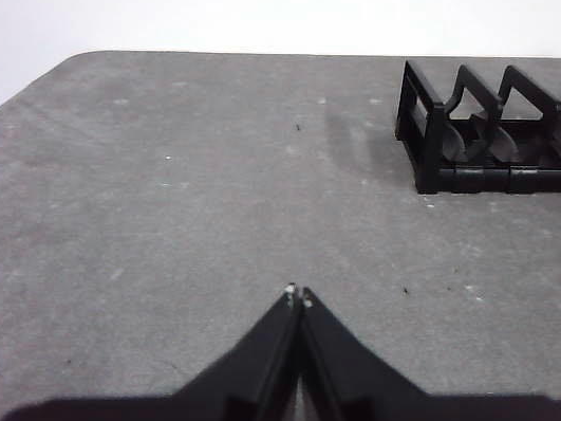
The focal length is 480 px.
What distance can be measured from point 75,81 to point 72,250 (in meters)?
0.372

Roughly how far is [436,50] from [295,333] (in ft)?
2.379

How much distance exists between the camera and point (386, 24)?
72.0cm

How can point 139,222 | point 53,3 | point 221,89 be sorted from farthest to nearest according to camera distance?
point 53,3 → point 221,89 → point 139,222

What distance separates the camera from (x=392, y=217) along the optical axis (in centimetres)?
36.9

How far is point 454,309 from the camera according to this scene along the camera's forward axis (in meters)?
0.288

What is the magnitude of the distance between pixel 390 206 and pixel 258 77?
341 mm

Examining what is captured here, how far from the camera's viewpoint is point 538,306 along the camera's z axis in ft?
0.949

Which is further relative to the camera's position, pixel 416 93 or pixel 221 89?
pixel 221 89

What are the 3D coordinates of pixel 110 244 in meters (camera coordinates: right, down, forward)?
(-0.119, 0.024, 0.344)

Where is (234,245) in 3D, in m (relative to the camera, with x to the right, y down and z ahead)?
(-0.033, 0.025, 0.341)

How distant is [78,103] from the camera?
0.569 m

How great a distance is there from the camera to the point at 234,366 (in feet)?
0.291

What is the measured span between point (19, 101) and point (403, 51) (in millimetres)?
535

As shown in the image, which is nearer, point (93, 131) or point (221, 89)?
point (93, 131)

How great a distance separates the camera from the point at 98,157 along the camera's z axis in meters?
0.454

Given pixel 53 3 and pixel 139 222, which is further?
pixel 53 3

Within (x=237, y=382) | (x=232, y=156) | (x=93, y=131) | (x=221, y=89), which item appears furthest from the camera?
(x=221, y=89)

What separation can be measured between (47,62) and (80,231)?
0.521 m

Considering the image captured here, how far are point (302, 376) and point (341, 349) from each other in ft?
0.077

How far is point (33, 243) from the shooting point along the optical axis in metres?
0.346

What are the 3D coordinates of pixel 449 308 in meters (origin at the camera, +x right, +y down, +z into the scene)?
(0.102, 0.059, 0.288)

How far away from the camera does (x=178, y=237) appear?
13.78 inches
